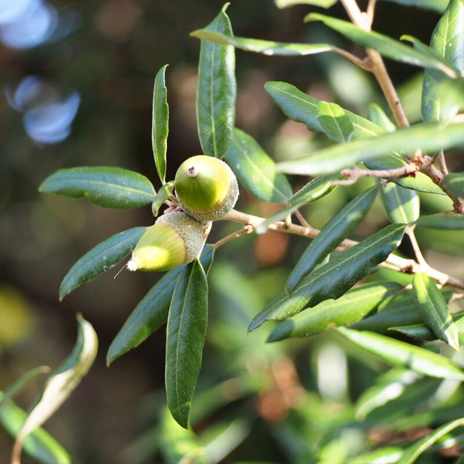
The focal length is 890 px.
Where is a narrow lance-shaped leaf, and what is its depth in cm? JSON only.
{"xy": [186, 339], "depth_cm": 23.4}
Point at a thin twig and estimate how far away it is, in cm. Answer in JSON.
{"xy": [378, 173], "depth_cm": 21.3}
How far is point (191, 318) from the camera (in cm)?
23.6
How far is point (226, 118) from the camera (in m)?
0.251
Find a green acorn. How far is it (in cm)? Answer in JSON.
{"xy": [168, 243], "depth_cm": 22.5}
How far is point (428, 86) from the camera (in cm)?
24.0
